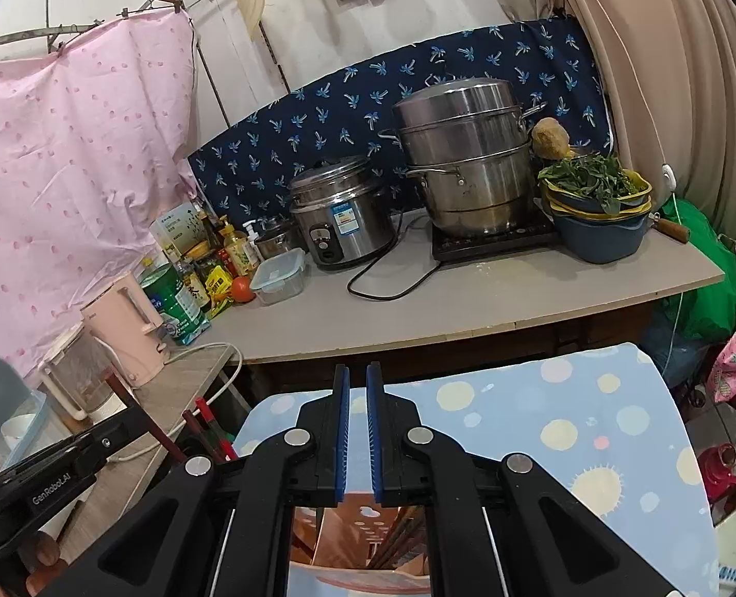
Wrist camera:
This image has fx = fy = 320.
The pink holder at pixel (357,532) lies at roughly 0.233 meters from the camera.
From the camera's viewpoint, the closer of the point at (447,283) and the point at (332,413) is the point at (332,413).
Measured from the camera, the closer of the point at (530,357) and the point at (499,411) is the point at (499,411).
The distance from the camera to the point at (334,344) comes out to 0.578 meters.
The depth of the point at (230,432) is 0.775 meters.
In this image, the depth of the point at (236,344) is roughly 0.690 meters.
